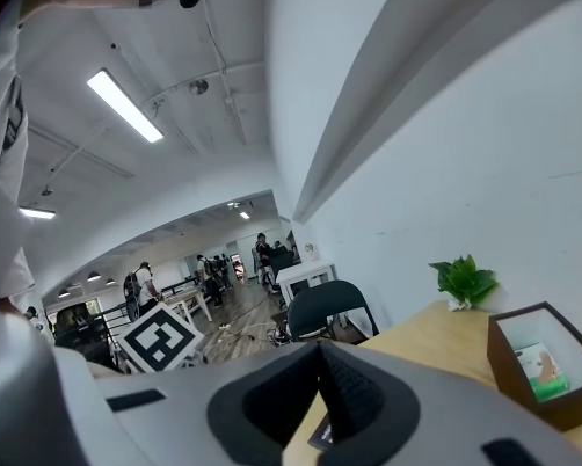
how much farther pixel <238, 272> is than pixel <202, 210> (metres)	1.6
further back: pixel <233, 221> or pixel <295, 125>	pixel <233, 221>
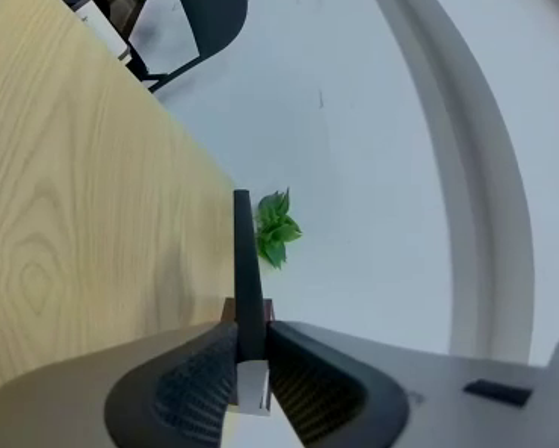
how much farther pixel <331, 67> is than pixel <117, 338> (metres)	0.6
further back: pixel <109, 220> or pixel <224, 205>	pixel <224, 205>
